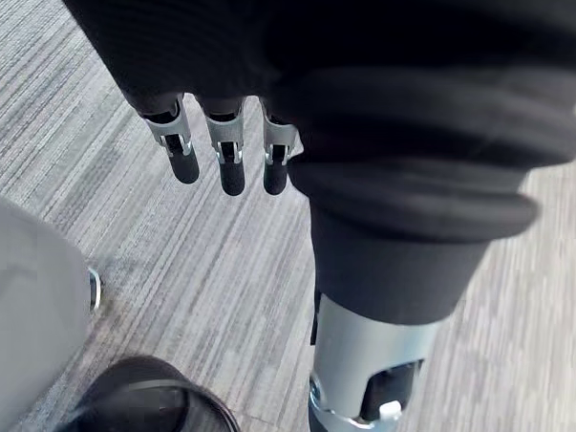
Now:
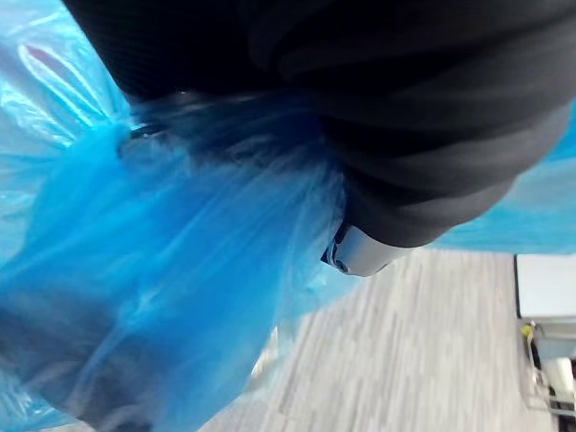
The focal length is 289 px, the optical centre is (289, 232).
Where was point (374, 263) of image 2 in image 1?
moved
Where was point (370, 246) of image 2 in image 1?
moved
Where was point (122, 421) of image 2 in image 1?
out of view
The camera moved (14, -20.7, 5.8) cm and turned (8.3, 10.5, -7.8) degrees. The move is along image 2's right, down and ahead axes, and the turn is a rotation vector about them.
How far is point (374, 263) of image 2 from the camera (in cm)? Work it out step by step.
In image 1: it moved, so can't triangulate
Depth by eye ~ 8.6 cm
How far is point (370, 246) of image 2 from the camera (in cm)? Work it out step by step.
In image 1: it moved, so can't triangulate
Depth by eye ~ 7.8 cm
